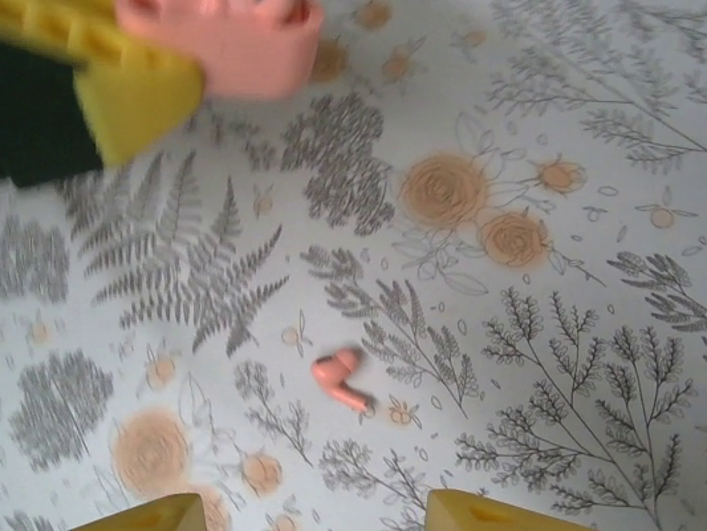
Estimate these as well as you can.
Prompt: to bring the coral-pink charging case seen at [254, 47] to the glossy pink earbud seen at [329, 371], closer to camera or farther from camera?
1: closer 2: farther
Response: 2

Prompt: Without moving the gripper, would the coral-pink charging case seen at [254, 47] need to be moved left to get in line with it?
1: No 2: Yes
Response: 1

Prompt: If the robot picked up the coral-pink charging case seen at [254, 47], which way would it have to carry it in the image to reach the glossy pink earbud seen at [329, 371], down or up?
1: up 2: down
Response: 2

